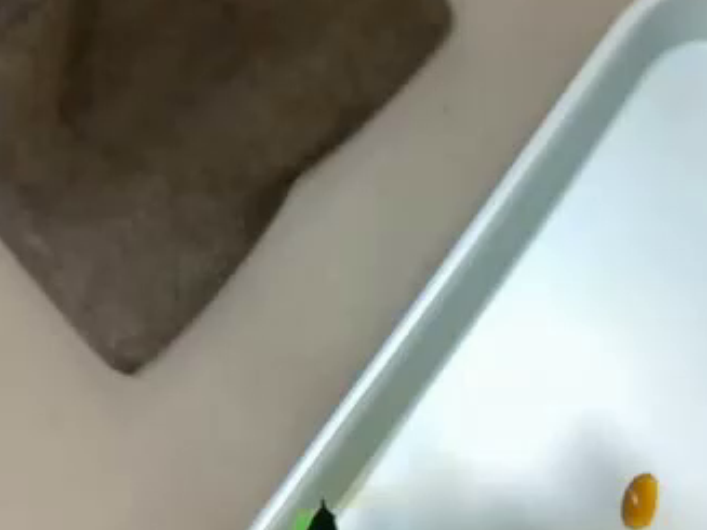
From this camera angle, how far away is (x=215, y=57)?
0.844ft

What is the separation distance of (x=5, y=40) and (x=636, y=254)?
0.235 meters

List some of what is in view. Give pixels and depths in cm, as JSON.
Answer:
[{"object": "metal tray", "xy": [431, 375], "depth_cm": 24.1}]

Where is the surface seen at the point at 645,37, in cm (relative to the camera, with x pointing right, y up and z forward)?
(9.6, 7.6, 24.3)

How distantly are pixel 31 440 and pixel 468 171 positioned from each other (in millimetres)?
172

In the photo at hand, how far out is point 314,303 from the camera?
24.9 cm

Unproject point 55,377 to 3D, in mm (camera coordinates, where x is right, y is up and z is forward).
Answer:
(-101, -37, 253)

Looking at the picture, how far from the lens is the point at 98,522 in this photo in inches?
9.53

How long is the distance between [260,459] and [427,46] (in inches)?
5.71

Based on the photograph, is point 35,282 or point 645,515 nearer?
point 645,515

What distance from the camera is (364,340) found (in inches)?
9.68

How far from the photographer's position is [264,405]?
24.5 cm

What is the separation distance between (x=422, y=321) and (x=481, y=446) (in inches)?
1.86

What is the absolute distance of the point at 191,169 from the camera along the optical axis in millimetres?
251

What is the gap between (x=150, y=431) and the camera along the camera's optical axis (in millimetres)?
246

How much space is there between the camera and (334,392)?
0.244 meters
